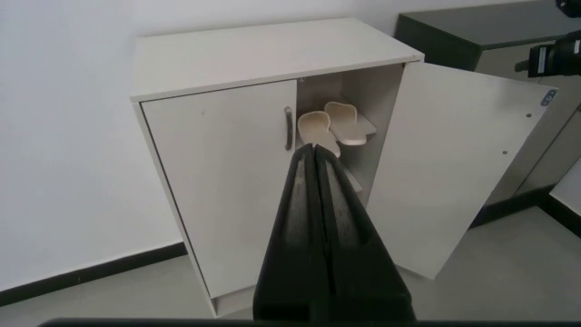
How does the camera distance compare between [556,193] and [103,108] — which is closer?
[103,108]

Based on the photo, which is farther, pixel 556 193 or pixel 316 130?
pixel 556 193

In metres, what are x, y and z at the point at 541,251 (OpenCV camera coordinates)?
(1.073, 0.360, 1.254)

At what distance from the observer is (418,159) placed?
2.398 ft

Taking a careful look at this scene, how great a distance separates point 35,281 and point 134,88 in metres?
0.973

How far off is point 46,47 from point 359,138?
71.3cm

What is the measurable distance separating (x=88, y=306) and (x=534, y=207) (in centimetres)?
195.4

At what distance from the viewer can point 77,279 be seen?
1.044 m

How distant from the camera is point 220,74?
0.488 meters

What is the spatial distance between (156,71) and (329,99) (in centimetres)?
53.9

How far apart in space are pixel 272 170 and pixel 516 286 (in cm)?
114.4

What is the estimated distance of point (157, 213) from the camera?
996mm

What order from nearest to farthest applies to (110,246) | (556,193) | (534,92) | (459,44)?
(534,92), (459,44), (110,246), (556,193)

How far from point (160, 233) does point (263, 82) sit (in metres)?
0.803

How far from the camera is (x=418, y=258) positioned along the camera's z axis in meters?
0.942

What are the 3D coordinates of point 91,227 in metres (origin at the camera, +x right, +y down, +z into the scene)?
(-0.631, 0.194, 0.939)

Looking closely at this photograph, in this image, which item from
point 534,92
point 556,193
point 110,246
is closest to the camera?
point 534,92

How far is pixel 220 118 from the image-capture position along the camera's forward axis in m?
0.510

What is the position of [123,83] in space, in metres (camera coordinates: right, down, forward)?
(-0.395, -0.199, 0.705)

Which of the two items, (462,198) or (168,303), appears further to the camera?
(168,303)

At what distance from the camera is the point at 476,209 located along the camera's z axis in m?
0.751

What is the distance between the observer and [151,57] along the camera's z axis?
21.79 inches

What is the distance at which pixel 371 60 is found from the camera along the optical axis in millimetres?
545
